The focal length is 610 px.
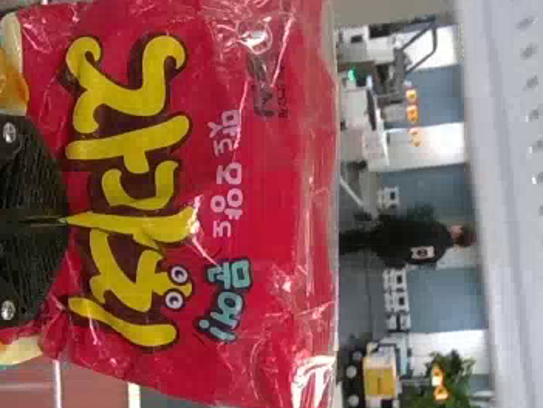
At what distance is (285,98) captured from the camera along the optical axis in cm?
20.7

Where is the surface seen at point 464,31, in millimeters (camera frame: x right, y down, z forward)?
(99, -88, 312)

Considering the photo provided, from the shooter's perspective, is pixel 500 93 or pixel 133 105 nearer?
pixel 133 105

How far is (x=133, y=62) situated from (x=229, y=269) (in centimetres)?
8.0

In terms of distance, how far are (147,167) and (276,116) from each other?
47 millimetres

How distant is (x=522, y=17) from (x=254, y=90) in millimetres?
174

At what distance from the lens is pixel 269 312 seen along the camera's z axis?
20.1cm

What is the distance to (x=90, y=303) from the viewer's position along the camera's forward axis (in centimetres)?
21.4

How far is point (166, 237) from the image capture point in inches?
8.07

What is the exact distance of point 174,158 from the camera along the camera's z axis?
20.8cm

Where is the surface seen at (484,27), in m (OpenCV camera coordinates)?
(0.108, -0.090, 0.310)

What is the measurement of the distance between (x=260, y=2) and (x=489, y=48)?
0.149 m

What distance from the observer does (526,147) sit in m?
0.298

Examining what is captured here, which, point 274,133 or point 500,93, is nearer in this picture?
point 274,133

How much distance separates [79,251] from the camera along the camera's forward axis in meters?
0.212

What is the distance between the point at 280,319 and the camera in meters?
0.201

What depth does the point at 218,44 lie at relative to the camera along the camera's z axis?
21.0cm

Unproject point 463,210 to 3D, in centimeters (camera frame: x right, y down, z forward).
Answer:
(393.6, 14.7, 1251.3)

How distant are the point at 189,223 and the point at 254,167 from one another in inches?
1.12

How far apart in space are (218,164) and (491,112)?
0.164 m
